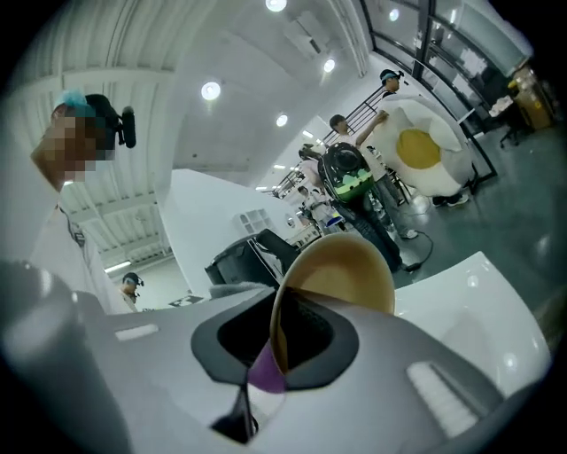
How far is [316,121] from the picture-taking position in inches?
223.45

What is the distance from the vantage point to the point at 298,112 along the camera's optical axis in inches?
204.04

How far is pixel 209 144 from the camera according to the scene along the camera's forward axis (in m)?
4.559

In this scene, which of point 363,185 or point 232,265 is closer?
point 363,185

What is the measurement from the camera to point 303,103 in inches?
190.44

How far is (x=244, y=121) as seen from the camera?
4.507 m

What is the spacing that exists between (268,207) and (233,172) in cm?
418.0

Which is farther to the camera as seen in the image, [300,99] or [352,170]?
[300,99]

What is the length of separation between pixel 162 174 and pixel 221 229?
1684 mm

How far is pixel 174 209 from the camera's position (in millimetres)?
1594

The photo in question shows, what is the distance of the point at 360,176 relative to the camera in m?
0.792

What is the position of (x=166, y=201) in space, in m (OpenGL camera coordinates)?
(-1.608, 0.289, -1.549)

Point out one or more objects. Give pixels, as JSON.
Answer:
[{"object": "bowl", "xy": [346, 265]}]

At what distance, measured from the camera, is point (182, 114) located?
3.196 feet

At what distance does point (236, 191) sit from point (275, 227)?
158.3 centimetres

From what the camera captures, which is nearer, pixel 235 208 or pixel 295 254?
pixel 295 254

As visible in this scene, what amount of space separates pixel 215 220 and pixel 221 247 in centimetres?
66.0

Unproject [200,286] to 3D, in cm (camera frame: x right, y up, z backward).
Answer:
(-93.9, -76.7, -136.4)
